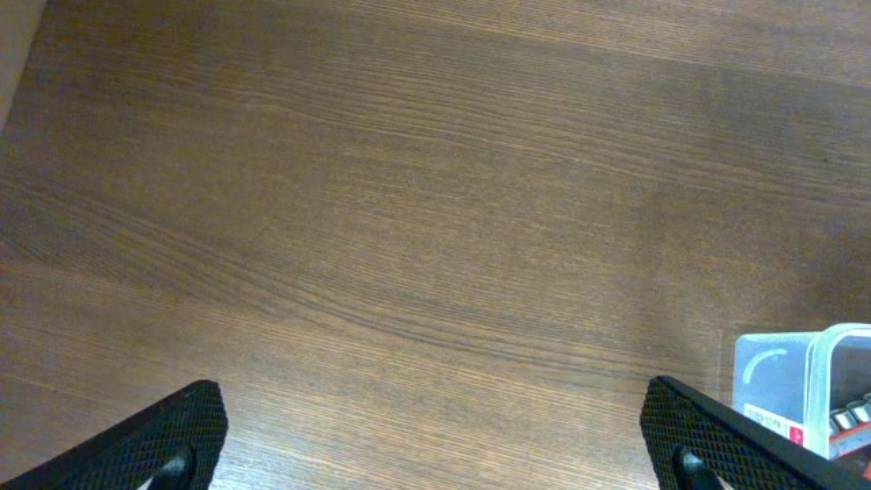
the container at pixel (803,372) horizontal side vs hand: Right.
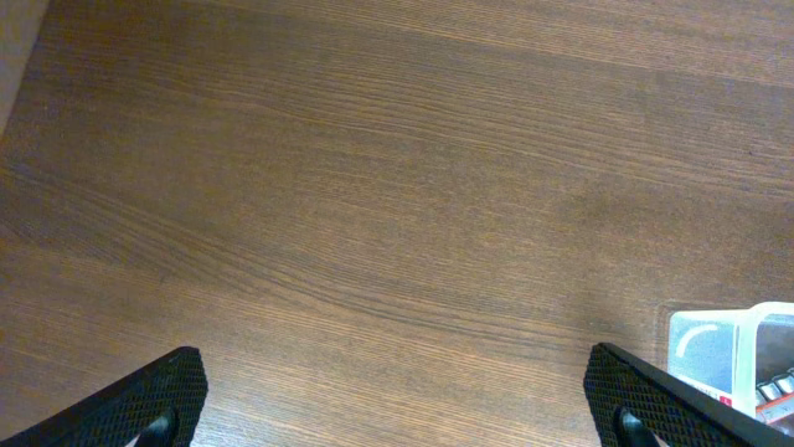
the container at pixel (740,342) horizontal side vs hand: Right.
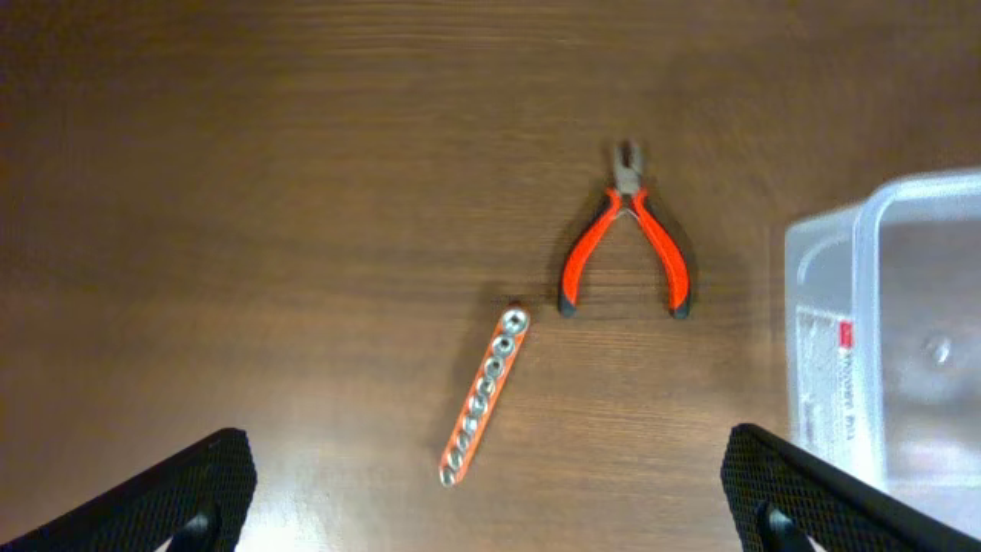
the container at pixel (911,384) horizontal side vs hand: Right.
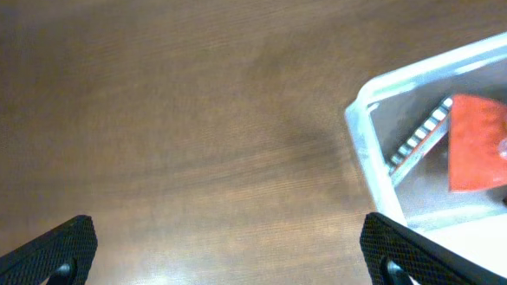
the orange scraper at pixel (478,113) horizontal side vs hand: Right.
